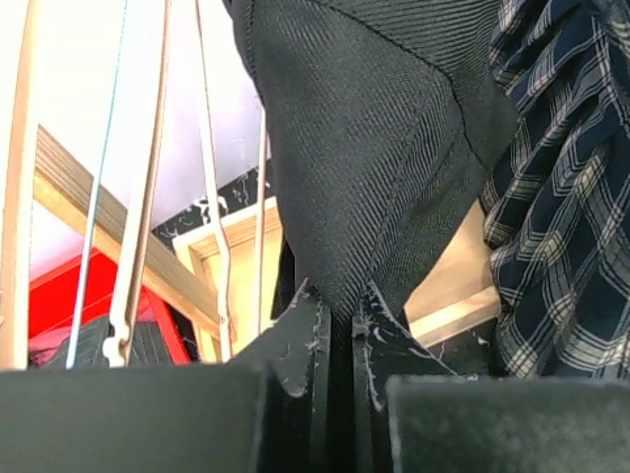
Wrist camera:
camera to point (529, 258) distance pls
=> About 19 inches.
How much distance lies between point (529, 258) and point (565, 152), point to point?
=> Best guess: 4 inches.
So how far away from us is point (173, 275) in this picture?
=> Its depth is about 19 inches.
